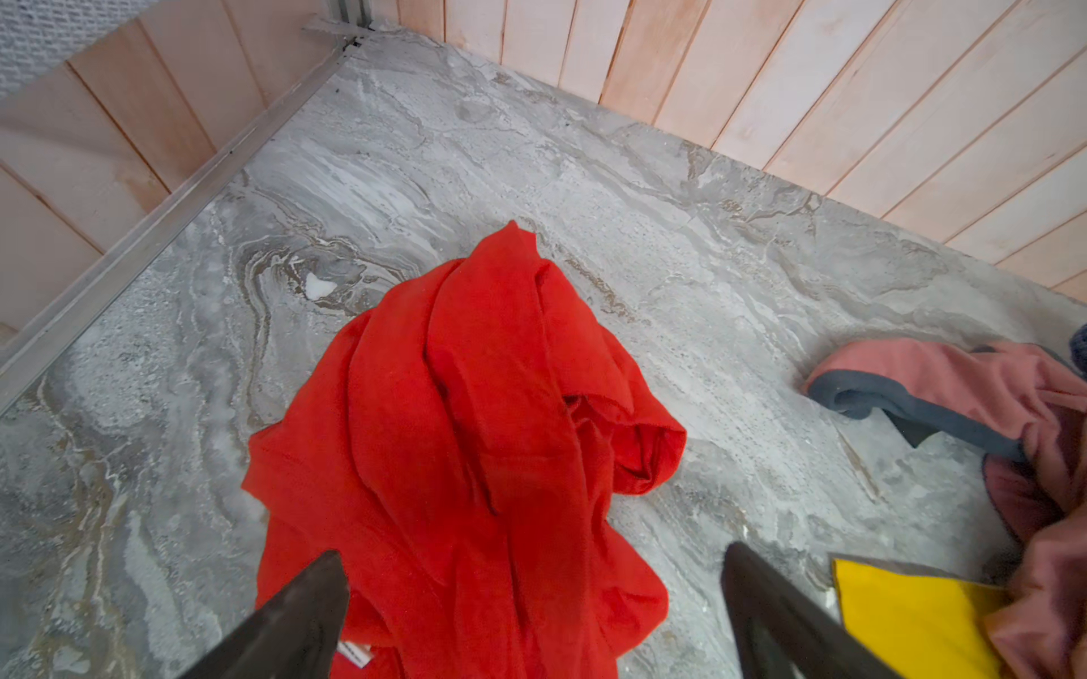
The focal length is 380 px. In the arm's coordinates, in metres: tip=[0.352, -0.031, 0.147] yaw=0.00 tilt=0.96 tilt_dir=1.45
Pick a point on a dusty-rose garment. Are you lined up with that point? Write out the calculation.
Dusty-rose garment: at (970, 377)
Going straight down, the gripper lands at: (501, 566)
Error right in the picture ≈ 0.359 m
Error up in the picture ≈ 0.116 m
Picture right, in the arm's axes = (cos(yaw), sin(yaw)) = (cos(0.00), sin(0.00)) = (1.000, 0.000)
Picture up, in the arm's axes = (-sin(yaw), cos(yaw)) = (0.000, 1.000)
Move = error right × picture right + error up × picture up = 0.359 × (1.000, 0.000) + 0.116 × (0.000, 1.000) = (0.359, 0.116) m
Target = tip + move = (0.352, -0.031) + (0.359, 0.116) = (0.711, 0.085) m
Distance to move = √(0.359² + 0.116²) = 0.377 m
Lined up (within 0.02 m)? 0.377 ≥ 0.02, so no
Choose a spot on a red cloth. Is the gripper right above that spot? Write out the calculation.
Red cloth: at (470, 412)
Going straight down, the gripper lands at: (501, 566)
Error right in the picture ≈ -0.017 m
Error up in the picture ≈ 0.053 m
Picture right, in the arm's axes = (cos(yaw), sin(yaw)) = (cos(0.00), sin(0.00)) = (1.000, 0.000)
Picture up, in the arm's axes = (-sin(yaw), cos(yaw)) = (0.000, 1.000)
Move = error right × picture right + error up × picture up = -0.017 × (1.000, 0.000) + 0.053 × (0.000, 1.000) = (-0.017, 0.053) m
Target = tip + move = (0.352, -0.031) + (-0.017, 0.053) = (0.335, 0.022) m
Distance to move = √((-0.017)² + 0.053²) = 0.056 m
Lined up (within 0.02 m)? 0.056 ≥ 0.02, so no
